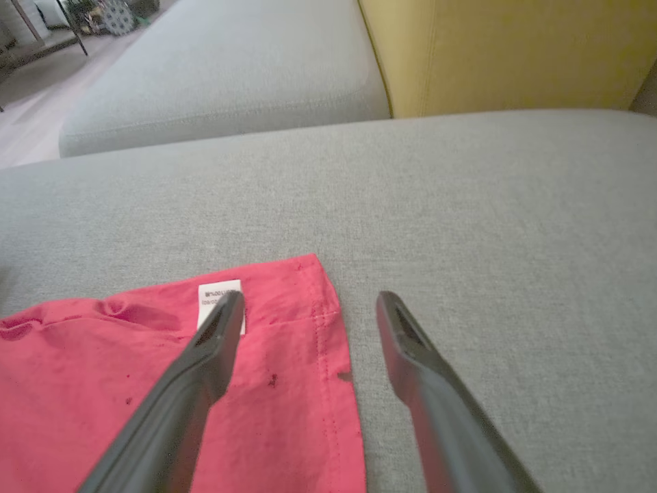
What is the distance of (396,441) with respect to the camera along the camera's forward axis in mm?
153

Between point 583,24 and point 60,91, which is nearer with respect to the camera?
point 583,24

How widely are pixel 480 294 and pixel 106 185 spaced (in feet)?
1.119

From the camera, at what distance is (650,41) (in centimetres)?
40.8

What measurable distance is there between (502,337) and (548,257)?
7.0 centimetres

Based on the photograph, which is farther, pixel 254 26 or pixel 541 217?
pixel 254 26

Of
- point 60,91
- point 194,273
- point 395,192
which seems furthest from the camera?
point 60,91

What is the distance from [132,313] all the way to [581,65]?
0.543 m

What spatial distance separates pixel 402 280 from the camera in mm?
211

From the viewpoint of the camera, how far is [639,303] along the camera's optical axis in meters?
0.194

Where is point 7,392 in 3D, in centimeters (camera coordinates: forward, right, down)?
(16.6, -17.9, 8.1)

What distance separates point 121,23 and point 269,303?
289.8 cm

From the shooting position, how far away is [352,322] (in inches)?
7.59

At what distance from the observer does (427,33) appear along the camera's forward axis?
42.7cm

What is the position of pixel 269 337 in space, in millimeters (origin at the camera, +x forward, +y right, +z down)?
(177, -31, 49)

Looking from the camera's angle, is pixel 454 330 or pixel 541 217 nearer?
pixel 454 330

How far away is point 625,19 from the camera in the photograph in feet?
1.279

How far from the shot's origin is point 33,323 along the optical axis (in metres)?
0.192

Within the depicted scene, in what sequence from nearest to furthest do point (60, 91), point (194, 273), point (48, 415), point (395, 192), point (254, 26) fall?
1. point (48, 415)
2. point (194, 273)
3. point (395, 192)
4. point (254, 26)
5. point (60, 91)

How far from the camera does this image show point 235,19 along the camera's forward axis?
2.399ft

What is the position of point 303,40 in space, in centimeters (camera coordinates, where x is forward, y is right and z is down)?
(62.1, -4.5, -36.3)

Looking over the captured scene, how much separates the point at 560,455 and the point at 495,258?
0.368 ft

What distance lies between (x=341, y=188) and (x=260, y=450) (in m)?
0.197
